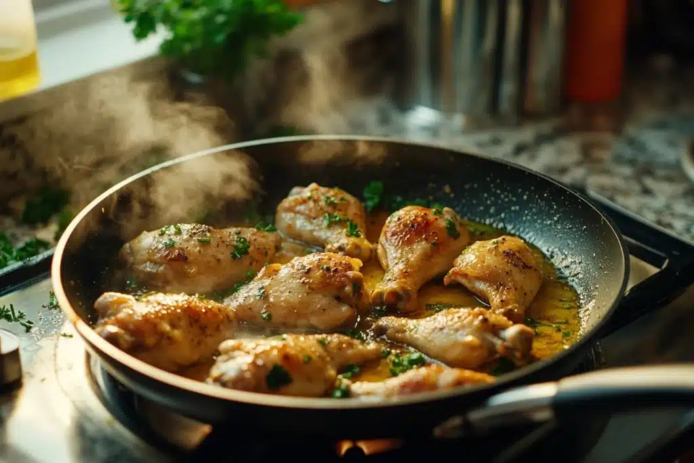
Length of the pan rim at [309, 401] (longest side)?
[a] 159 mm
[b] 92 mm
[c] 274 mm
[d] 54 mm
[c] 274 mm
